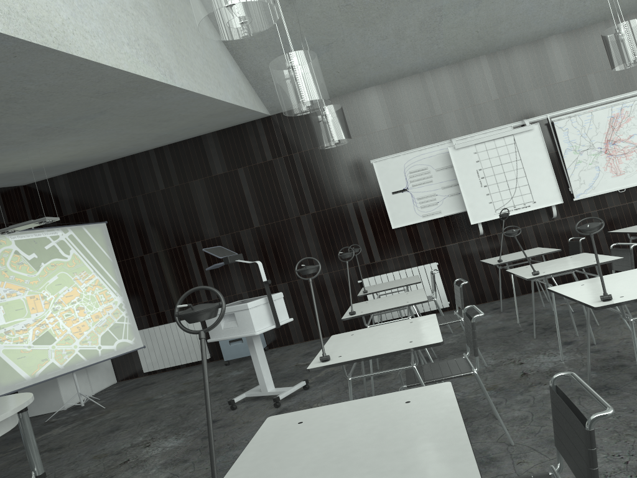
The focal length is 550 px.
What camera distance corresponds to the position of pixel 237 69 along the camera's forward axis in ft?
21.7

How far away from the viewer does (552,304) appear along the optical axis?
19.5 feet

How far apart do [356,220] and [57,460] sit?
4610 mm

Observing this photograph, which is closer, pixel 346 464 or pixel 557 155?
pixel 346 464

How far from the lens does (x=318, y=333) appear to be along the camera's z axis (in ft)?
25.8

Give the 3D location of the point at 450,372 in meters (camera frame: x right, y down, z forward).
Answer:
(0.72, 0.73, 3.01)

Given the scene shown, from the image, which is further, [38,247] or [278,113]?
[278,113]

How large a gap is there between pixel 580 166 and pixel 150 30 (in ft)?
18.5

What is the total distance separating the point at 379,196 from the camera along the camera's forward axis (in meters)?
7.68

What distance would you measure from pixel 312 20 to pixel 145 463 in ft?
15.8

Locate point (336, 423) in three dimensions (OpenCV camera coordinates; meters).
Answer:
(0.06, 0.61, 1.83)

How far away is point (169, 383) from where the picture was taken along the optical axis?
723 centimetres

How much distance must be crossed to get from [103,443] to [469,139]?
18.6ft

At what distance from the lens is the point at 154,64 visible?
3.92 m

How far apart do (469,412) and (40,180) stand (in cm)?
747

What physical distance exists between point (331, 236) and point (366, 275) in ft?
2.40

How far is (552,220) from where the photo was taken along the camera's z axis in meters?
7.33

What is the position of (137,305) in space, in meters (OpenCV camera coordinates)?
(-2.71, 0.99, 8.26)

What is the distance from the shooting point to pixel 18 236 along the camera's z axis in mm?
6564

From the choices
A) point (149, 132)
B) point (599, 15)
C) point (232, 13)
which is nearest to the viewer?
point (232, 13)

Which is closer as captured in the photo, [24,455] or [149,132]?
[24,455]

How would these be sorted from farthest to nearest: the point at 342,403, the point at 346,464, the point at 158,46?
1. the point at 158,46
2. the point at 342,403
3. the point at 346,464

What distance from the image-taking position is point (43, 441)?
5608 millimetres
